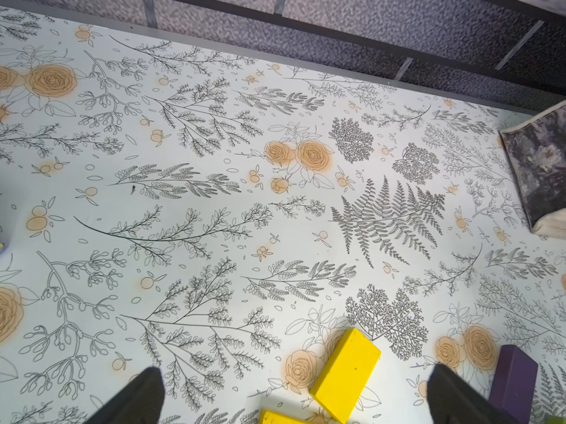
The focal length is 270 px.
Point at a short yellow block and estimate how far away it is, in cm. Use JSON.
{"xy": [342, 380], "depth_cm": 21.4}
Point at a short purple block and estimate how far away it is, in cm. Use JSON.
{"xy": [513, 388], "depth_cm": 25.0}
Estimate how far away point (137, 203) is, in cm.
23.7
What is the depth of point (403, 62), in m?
0.41
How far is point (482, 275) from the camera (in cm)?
30.7
